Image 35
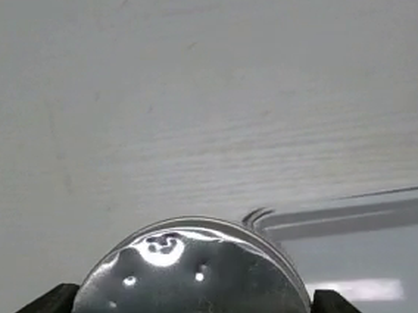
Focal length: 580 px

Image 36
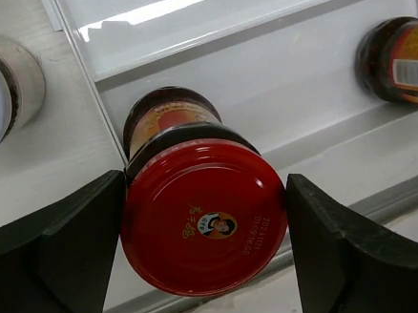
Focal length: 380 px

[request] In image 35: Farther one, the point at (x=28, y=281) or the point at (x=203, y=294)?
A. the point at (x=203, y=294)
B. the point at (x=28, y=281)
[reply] B
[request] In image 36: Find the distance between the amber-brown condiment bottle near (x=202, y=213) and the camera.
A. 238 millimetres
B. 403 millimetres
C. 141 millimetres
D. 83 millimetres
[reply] C
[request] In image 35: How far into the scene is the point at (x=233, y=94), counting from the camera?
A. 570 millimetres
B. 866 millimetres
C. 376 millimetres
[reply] C
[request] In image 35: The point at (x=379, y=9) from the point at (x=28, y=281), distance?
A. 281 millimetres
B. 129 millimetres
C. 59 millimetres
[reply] A
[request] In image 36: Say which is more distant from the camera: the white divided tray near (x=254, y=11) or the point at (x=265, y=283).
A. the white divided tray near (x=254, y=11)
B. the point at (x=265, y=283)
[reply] B
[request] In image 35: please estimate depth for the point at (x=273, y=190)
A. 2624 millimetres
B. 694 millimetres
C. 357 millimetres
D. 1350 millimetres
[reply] C
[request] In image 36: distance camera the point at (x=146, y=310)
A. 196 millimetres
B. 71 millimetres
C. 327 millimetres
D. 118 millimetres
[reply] C
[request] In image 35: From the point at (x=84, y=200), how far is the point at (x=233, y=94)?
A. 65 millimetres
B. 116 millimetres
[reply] B
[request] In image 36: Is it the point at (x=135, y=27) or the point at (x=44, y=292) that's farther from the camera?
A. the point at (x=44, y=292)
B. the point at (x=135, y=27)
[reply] B
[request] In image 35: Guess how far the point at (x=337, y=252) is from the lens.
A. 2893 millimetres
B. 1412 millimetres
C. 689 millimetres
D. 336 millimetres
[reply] D
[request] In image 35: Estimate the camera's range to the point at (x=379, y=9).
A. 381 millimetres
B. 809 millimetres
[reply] A
